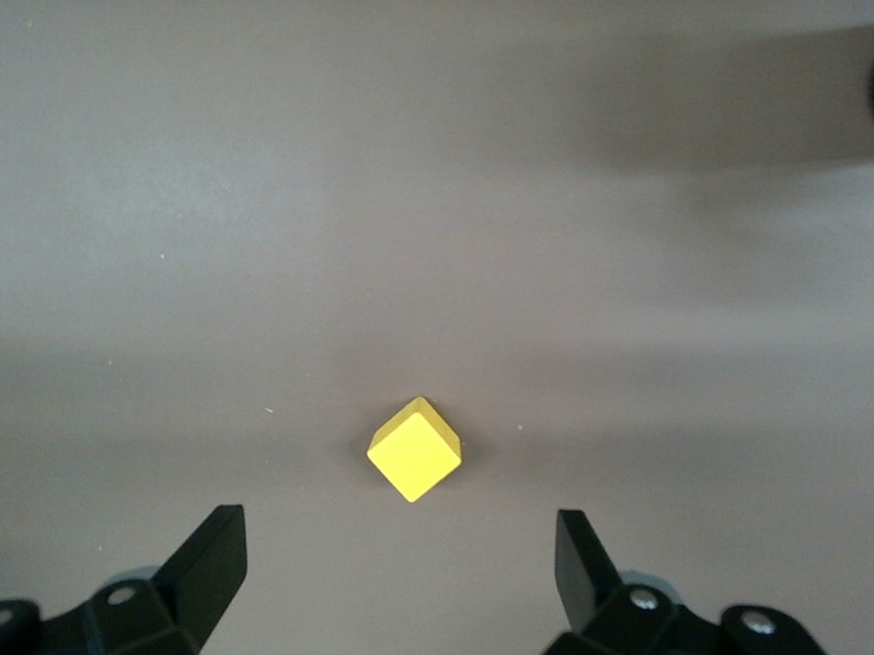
Query: How far must the jaws travel forward to reach the level of the block at 414,449? Reply in plain English.
Result: Something like 196 mm.
Query: Check whether the end effector's approach axis comes within 20 mm of the block at 414,449.
Result: no
